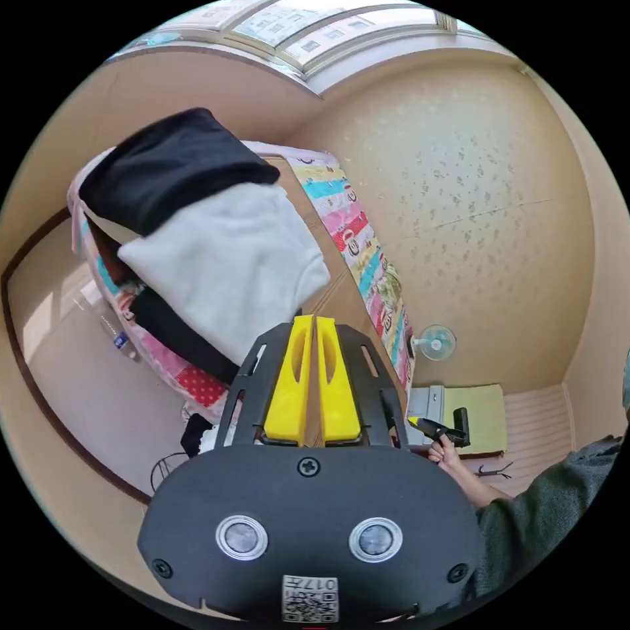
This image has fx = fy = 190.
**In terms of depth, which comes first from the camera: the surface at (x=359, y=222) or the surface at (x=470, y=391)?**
The surface at (x=359, y=222)

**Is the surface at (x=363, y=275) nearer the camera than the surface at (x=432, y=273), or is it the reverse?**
The surface at (x=363, y=275)

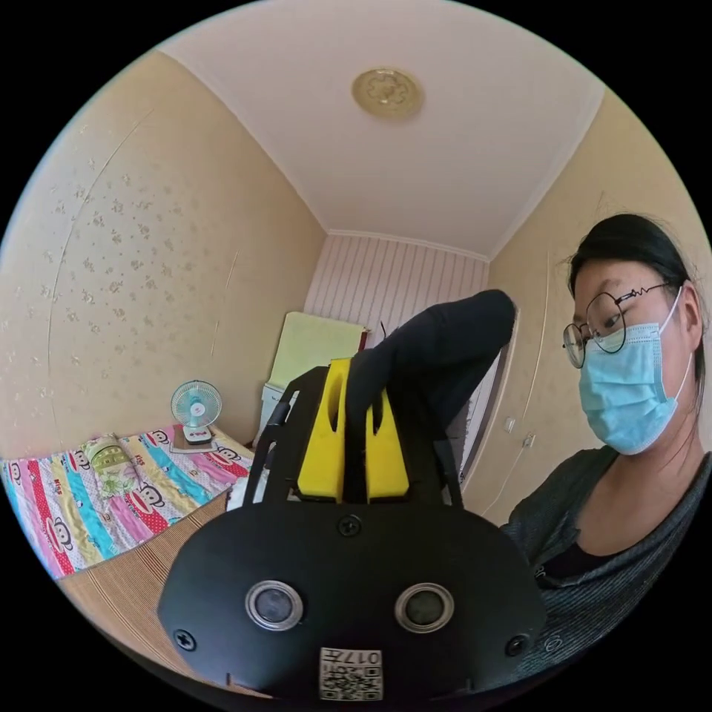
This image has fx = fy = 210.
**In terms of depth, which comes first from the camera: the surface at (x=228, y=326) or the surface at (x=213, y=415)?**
The surface at (x=213, y=415)

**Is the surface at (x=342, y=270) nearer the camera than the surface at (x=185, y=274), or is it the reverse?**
The surface at (x=185, y=274)

